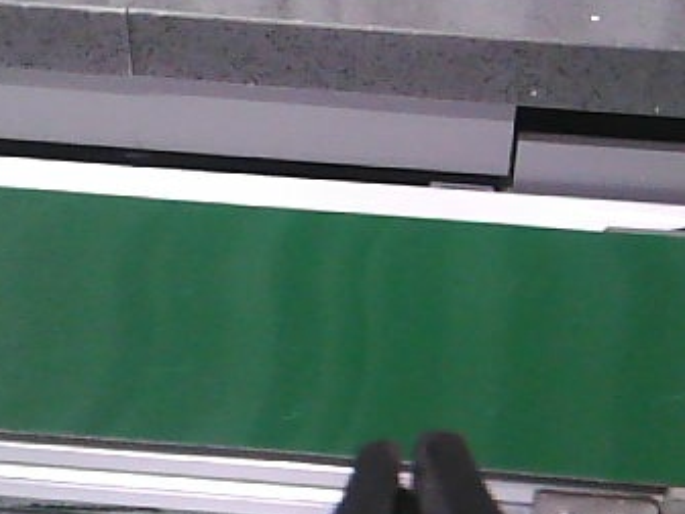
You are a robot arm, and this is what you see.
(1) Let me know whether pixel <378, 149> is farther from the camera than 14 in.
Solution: Yes.
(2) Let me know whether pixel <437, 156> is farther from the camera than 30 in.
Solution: No.
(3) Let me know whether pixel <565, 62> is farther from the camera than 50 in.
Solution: No.
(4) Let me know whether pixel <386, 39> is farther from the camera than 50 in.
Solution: No.
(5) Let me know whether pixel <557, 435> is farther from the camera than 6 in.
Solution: Yes.
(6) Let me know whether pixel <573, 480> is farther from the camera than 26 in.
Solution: No.
